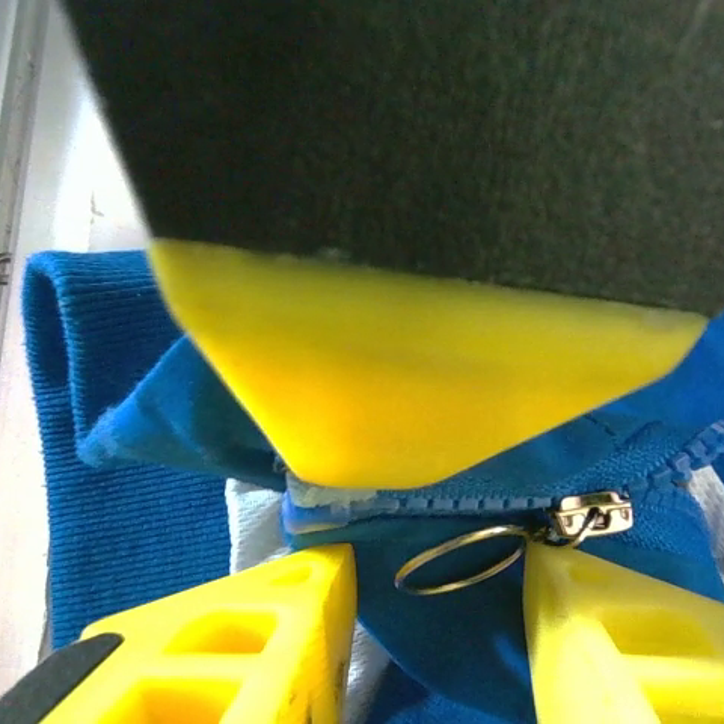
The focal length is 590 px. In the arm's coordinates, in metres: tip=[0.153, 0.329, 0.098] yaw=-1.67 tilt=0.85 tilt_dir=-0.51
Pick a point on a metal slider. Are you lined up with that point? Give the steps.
Metal slider: pixel (590, 516)
Spot straight below the gripper: (441, 573)
Error right in the picture: about 0.017 m
Error up in the picture: about 0.009 m
Picture right, in the arm's axes = (cos(yaw), sin(yaw)) = (cos(-1.67), sin(-1.67)) = (-0.099, -0.995)
Picture up, in the arm's axes = (-sin(yaw), cos(yaw)) = (0.995, -0.099)
Move = error right * picture right + error up * picture up = 0.017 * (-0.099, -0.995) + 0.009 * (0.995, -0.099) = (0.007, -0.018) m
New position = tip + move = (0.153, 0.329) + (0.007, -0.018) = (0.160, 0.311) m
Length of the move = sqrt(0.007^2 + (-0.018)^2) = 0.019 m
Lined up (within 0.02 m)? 0.019 < 0.02, so yes
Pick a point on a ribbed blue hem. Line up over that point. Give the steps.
Ribbed blue hem: pixel (104, 513)
Spot straight below the gripper: (441, 573)
Error right in the picture: about -0.055 m
Error up in the picture: about 0.011 m
Picture right, in the arm's axes = (cos(yaw), sin(yaw)) = (cos(-1.67), sin(-1.67)) = (-0.099, -0.995)
Picture up, in the arm's axes = (-sin(yaw), cos(yaw)) = (0.995, -0.099)
Move = error right * picture right + error up * picture up = -0.055 * (-0.099, -0.995) + 0.011 * (0.995, -0.099) = (0.016, 0.054) m
New position = tip + move = (0.153, 0.329) + (0.016, 0.054) = (0.169, 0.383) m
Length of the move = sqrt(0.016^2 + 0.054^2) = 0.056 m
Already lined up (within 0.02 m)? 0.056 >= 0.02, so no
